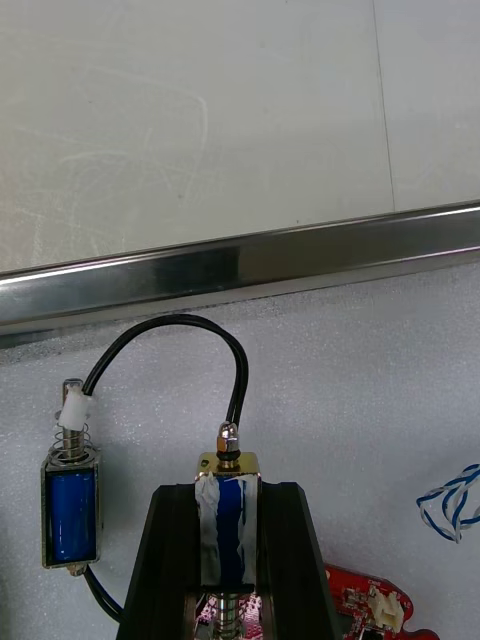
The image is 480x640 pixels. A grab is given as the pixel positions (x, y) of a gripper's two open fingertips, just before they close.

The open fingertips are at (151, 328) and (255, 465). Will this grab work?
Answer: No

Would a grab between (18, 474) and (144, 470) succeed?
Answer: Yes

